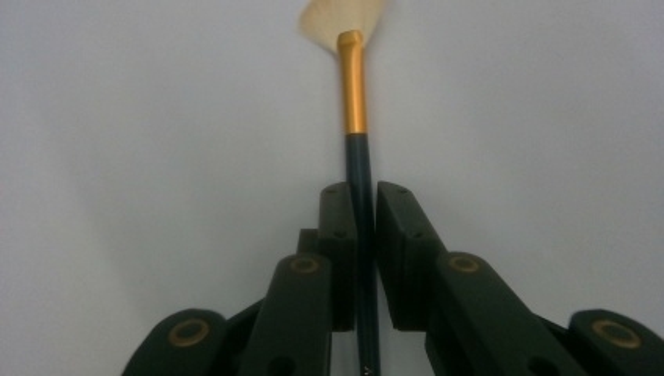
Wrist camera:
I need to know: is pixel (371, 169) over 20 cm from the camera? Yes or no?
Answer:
no
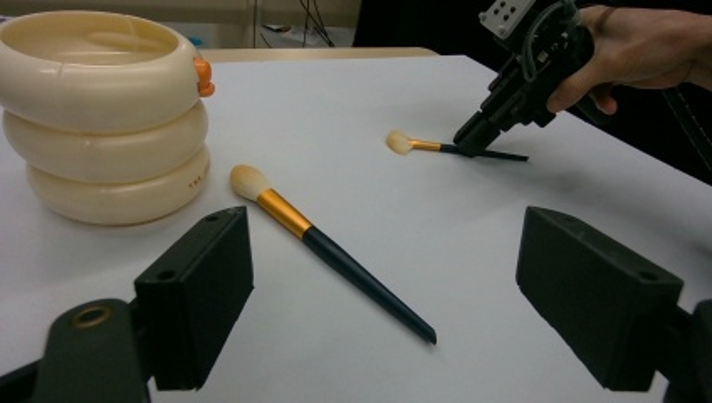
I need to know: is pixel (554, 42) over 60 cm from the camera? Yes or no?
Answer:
no
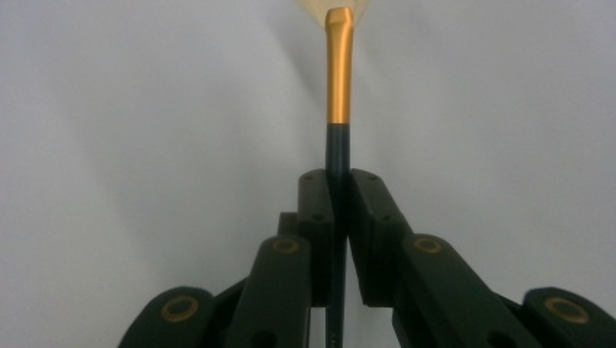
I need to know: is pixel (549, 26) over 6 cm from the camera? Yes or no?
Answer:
yes
